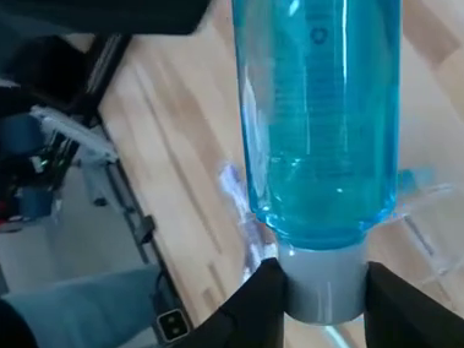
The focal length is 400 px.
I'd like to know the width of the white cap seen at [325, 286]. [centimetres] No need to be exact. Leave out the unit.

2

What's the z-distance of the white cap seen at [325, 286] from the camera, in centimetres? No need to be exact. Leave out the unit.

9

